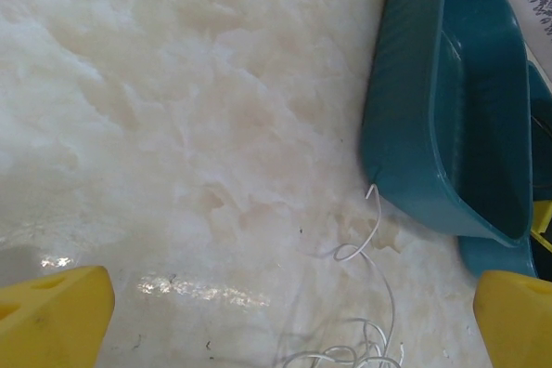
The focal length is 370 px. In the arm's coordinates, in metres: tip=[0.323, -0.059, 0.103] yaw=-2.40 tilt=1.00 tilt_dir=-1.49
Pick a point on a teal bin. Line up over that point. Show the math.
Teal bin: pixel (446, 127)
Going straight down, the gripper lands at: (149, 271)
Error right in the picture ~ 0.275 m
Error up in the picture ~ 0.129 m
Picture right, in the arm's axes = (cos(yaw), sin(yaw)) = (cos(-2.40), sin(-2.40)) = (-0.737, -0.675)
Picture up, in the arm's axes = (-sin(yaw), cos(yaw)) = (0.675, -0.737)
Move = error right * picture right + error up * picture up = 0.275 * (-0.737, -0.675) + 0.129 * (0.675, -0.737) = (-0.116, -0.281) m
Target = tip + move = (0.323, -0.059) + (-0.116, -0.281) = (0.207, -0.340) m
Distance to move = sqrt((-0.116)**2 + (-0.281)**2) = 0.304 m
Already lined up (within 0.02 m)? 0.304 >= 0.02, so no
